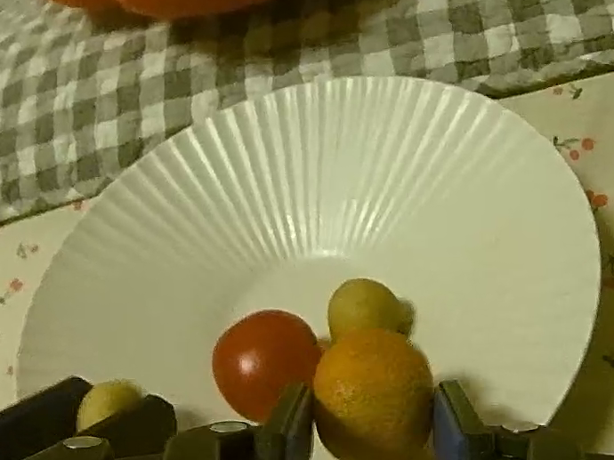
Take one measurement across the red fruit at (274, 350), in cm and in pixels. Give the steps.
Physical span ≈ 3.6 cm
Opposite edges: (222, 394), (306, 324)
Span in pixels = √((306 - 222)² + (394 - 324)²) = 109 px
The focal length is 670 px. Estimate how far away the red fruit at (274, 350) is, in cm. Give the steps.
Depth = focal length · physical span / span in pixels = 670 · 3.6 / 109 = 22.1 cm
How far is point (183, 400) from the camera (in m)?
0.225
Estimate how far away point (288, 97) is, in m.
0.285
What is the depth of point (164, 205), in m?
0.272
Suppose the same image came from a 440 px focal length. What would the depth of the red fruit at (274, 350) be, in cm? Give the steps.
Depth = focal length · physical span / span in pixels = 440 · 3.6 / 109 = 14.5 cm
